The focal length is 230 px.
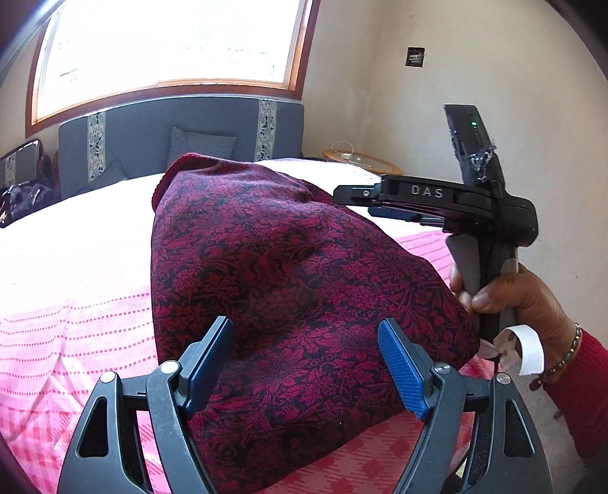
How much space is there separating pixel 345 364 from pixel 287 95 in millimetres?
1693

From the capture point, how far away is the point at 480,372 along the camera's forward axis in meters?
0.172

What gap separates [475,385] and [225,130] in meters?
1.376

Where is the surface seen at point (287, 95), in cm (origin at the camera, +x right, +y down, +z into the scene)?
(-12.1, -110.6, 133.6)

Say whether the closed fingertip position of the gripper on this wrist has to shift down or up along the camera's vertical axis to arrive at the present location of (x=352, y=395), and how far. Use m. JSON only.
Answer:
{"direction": "down", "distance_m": 0.040}

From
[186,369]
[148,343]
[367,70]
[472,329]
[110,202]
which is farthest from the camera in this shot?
[367,70]

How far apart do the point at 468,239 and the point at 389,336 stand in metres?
0.097

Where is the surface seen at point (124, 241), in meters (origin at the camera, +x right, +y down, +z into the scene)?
(-0.258, -0.021, 0.261)

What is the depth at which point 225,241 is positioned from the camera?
14.9cm

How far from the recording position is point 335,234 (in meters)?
0.178

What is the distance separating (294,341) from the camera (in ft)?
0.438

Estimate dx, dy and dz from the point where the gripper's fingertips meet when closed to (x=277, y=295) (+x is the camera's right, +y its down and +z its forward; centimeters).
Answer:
(-1.7, -1.0, 1.7)

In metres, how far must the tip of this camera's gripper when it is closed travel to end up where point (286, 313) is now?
0.017

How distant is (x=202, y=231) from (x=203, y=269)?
0.033 m

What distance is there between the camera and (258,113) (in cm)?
115.9

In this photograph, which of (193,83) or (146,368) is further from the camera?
(193,83)

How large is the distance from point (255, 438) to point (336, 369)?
59 mm

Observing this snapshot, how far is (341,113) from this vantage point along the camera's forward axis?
160.7 centimetres

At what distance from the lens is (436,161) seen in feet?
4.420

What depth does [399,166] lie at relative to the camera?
162.3 cm

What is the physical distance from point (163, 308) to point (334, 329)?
0.107 m

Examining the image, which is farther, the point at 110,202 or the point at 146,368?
the point at 110,202

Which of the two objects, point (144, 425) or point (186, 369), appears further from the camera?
point (144, 425)

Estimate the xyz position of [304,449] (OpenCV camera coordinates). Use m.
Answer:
(0.000, 0.102, 0.093)

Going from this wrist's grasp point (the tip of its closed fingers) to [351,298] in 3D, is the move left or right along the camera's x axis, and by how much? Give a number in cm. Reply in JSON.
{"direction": "right", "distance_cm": 3.1}

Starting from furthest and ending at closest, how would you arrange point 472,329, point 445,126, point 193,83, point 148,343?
point 445,126 → point 193,83 → point 148,343 → point 472,329

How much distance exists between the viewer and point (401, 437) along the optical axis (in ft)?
0.422
